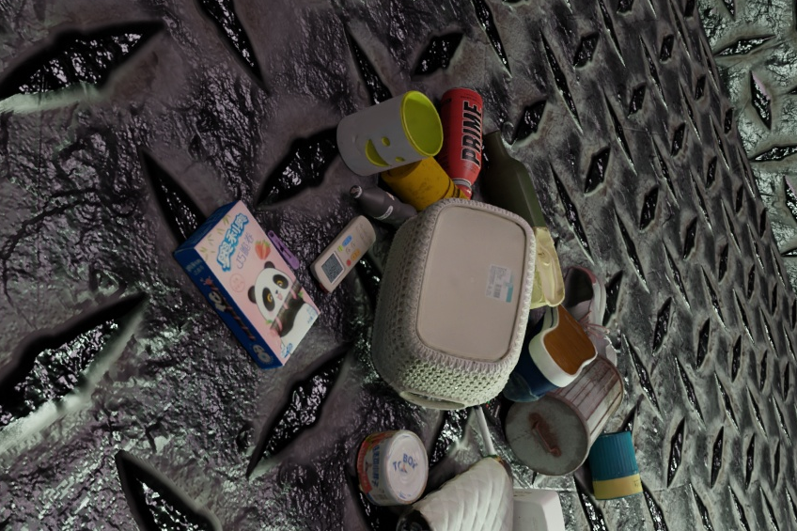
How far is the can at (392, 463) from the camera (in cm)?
100.1
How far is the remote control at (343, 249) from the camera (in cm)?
102.0
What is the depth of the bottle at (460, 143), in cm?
125.7
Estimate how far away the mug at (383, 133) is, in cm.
107.1
